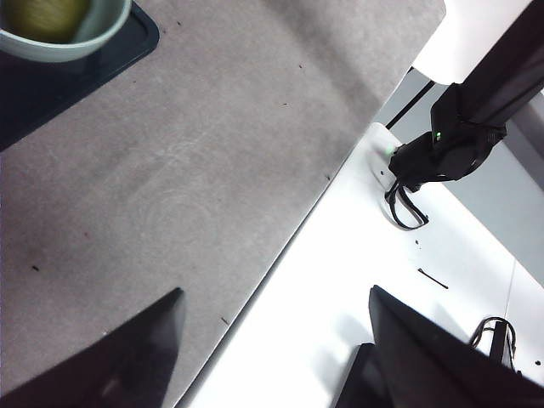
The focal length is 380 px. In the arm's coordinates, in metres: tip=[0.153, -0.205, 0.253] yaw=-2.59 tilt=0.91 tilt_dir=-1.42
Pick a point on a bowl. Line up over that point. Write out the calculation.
Bowl: pixel (106, 16)
Where the gripper would land: (146, 357)
Error right in the picture ≈ -0.085 m
Error up in the picture ≈ 0.255 m
Picture right, in the arm's axes = (cos(yaw), sin(yaw)) = (cos(-2.59), sin(-2.59)) = (-0.852, -0.524)
Picture up, in the arm's axes = (-sin(yaw), cos(yaw)) = (0.524, -0.852)
Move = error right · picture right + error up · picture up = -0.085 · (-0.852, -0.524) + 0.255 · (0.524, -0.852) = (0.206, -0.173) m
Target = tip + move = (0.153, -0.205) + (0.206, -0.173) = (0.359, -0.378) m
Distance to move = √(0.206² + (-0.173)²) = 0.269 m
Lined up already (within 0.02 m)? 0.269 ≥ 0.02, so no
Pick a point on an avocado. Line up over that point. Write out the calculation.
Avocado: pixel (40, 20)
Where the gripper would land: (146, 357)
Error right in the picture ≈ -0.130 m
Error up in the picture ≈ 0.237 m
Picture right, in the arm's axes = (cos(yaw), sin(yaw)) = (cos(-2.59), sin(-2.59)) = (-0.852, -0.524)
Picture up, in the arm's axes = (-sin(yaw), cos(yaw)) = (0.524, -0.852)
Move = error right · picture right + error up · picture up = -0.130 · (-0.852, -0.524) + 0.237 · (0.524, -0.852) = (0.235, -0.134) m
Target = tip + move = (0.153, -0.205) + (0.235, -0.134) = (0.388, -0.339) m
Distance to move = √(0.235² + (-0.134)²) = 0.271 m
Lined up already (within 0.02 m)? 0.271 ≥ 0.02, so no
